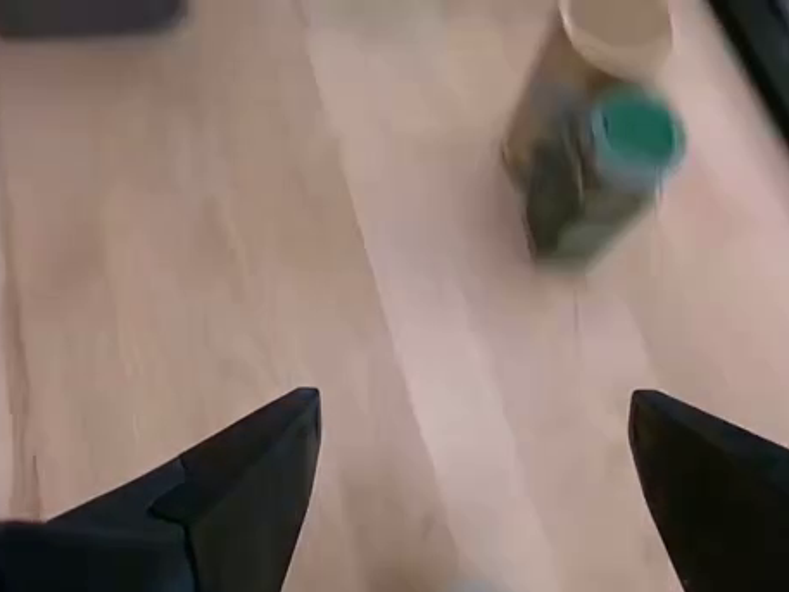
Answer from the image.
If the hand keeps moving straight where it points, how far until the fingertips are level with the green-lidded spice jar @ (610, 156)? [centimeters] Still 15.1 centimeters.
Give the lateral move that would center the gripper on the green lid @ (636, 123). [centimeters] Maybe 8.2 centimeters right.
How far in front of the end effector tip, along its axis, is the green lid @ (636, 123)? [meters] Looks like 0.161 meters.
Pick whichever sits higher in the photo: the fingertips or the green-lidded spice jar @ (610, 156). The green-lidded spice jar @ (610, 156) is higher in the photo.
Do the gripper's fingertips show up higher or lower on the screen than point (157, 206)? The gripper's fingertips are lower in the image.
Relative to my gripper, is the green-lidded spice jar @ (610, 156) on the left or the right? right
